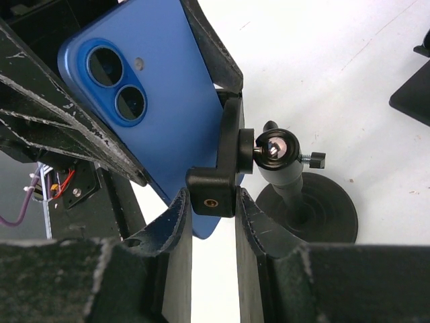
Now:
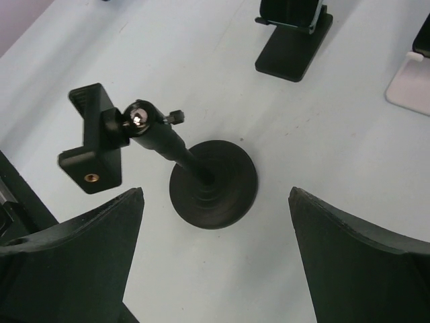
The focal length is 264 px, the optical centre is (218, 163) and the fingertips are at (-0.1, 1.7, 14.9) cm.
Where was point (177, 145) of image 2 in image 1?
[297, 183]
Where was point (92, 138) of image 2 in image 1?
[227, 161]
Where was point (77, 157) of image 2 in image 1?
[208, 178]
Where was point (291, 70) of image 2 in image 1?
out of view
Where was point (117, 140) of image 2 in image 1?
[242, 164]
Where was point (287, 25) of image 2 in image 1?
out of view
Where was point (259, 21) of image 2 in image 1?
[419, 51]
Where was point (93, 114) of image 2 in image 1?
[233, 131]
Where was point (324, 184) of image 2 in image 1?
out of view
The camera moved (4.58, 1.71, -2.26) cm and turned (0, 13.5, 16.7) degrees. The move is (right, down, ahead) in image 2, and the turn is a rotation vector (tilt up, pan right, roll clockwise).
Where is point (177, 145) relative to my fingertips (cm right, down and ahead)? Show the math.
In image 1: (297, 183)
Lens distortion: small
With the camera's turn undone = (297, 183) rotated by (0, -13.5, -16.7) degrees = (236, 168)
Parallax in x = 236 - 177 = 59 px
Pixels from centre = 236 - 218 = 18 px
Depth = (focal length * move right - pixels from centre * move ahead) / parallax = (264 * 4.58 - 18 * (-2.26)) / 59 = (1209.12 - (-40.68)) / 59 = 1249.8 / 59 = 21.2 cm
Right of the camera = (x - centre x) * depth / focal length = (177 - 218) * 21.2 / 264 = -3.3 cm
Down from the camera = (y - centre y) * depth / focal length = (145 - 163) * 21.2 / 264 = -1.4 cm
From the fingertips = (right, down, depth) - fingertips = (-3.3, -1.4, 21.2) - (-0.1, 1.7, 14.9) = (-3.2, -3.1, 6.3) cm
Is that point where the fingertips would close? no
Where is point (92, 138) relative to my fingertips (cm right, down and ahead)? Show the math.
In image 1: (227, 161)
Lens distortion: small
With the camera's turn undone = (227, 161) rotated by (0, -13.5, -16.7) degrees = (164, 168)
Parallax in x = 164 - 92 = 72 px
Pixels from centre = 164 - 218 = -54 px
Depth = (focal length * move right - pixels from centre * move ahead) / parallax = (264 * 4.58 - (-54) * (-2.26)) / 72 = (1209.12 - 122.04) / 72 = 1087.08 / 72 = 15.1 cm
Right of the camera = (x - centre x) * depth / focal length = (92 - 218) * 15.1 / 264 = -7.2 cm
Down from the camera = (y - centre y) * depth / focal length = (138 - 163) * 15.1 / 264 = -1.4 cm
From the fingertips = (right, down, depth) - fingertips = (-7.2, -1.4, 15.1) - (-0.1, 1.7, 14.9) = (-7.1, -3.1, 0.2) cm
Is that point where the fingertips would close? no
